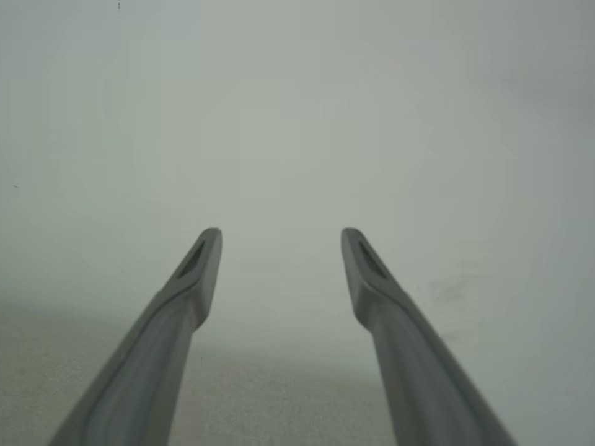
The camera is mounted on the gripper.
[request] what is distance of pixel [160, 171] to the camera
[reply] 52.4 cm
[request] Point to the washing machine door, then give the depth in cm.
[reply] I don't see any washing machine door in this image.
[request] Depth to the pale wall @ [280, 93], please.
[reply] 48.8 cm
